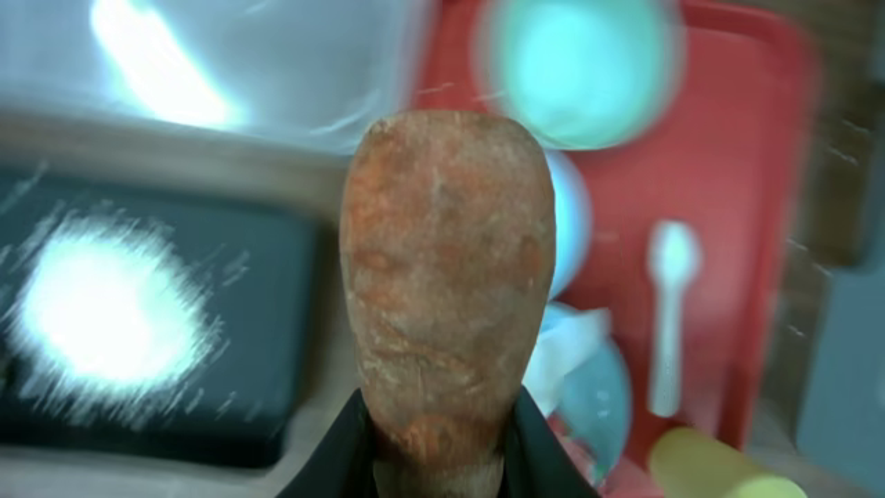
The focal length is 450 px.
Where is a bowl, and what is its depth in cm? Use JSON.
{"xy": [578, 61], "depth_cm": 32.1}
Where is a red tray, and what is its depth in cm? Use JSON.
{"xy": [705, 173], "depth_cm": 34.7}
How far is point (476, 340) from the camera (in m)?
0.063
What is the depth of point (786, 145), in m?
0.343
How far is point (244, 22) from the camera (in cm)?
29.6
